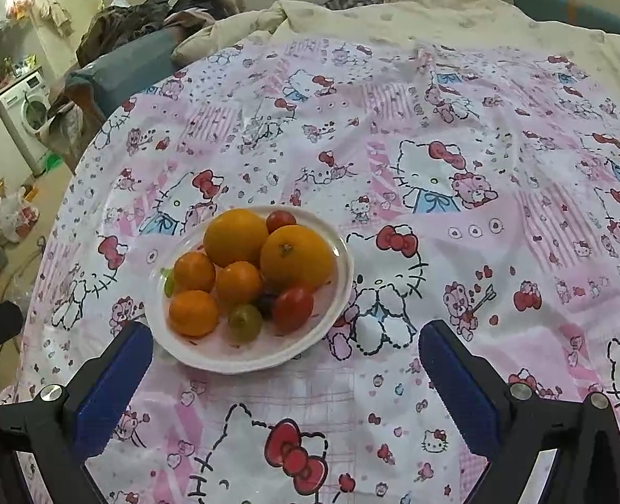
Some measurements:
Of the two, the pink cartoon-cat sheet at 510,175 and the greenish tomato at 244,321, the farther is the pink cartoon-cat sheet.
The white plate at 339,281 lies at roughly 28 cm from the camera.
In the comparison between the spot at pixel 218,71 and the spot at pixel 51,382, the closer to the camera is the spot at pixel 51,382.
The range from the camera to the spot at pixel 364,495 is 16 cm.
